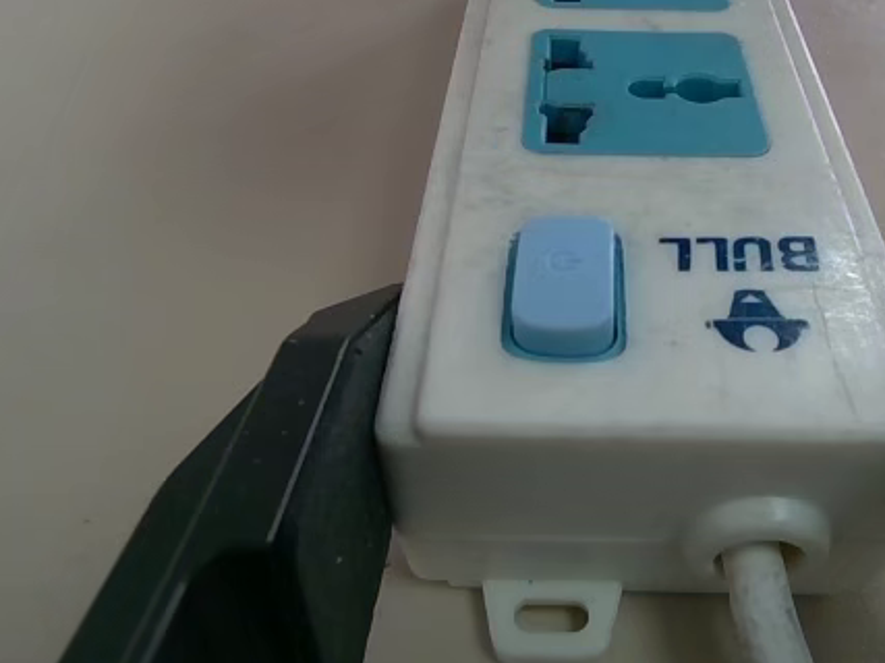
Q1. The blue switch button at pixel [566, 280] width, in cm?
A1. roughly 1.2 cm

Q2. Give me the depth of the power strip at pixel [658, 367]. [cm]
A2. Its depth is about 8.3 cm.

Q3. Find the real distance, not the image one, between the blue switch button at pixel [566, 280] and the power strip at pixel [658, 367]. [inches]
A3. They're about 0.5 in apart.

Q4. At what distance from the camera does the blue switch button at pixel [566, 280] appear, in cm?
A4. I'd say 8.7 cm.

